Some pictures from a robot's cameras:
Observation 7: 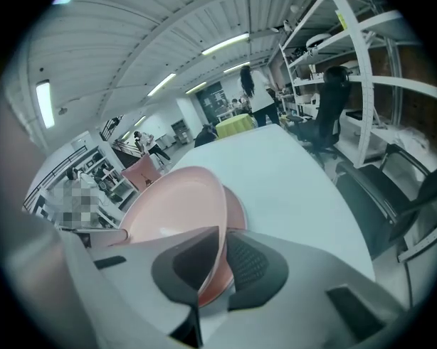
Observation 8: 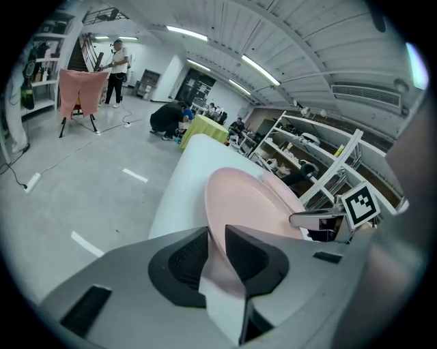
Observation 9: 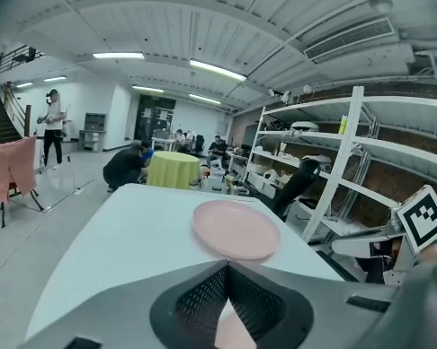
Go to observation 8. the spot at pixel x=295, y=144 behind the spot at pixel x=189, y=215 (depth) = 210.2 cm
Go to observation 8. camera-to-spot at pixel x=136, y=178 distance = 95.4 cm
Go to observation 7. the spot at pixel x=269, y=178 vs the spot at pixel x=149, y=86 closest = The spot at pixel x=269, y=178
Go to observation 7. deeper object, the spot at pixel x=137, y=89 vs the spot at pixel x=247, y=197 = The spot at pixel x=137, y=89
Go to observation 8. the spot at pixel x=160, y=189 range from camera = 105.8 cm
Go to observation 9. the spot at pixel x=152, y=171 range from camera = 157.9 cm
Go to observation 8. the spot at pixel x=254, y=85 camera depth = 369.6 cm
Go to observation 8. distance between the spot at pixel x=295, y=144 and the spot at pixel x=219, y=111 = 396.3 cm
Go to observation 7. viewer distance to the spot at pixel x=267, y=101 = 131.9 cm
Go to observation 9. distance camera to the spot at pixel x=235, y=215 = 44.0 cm
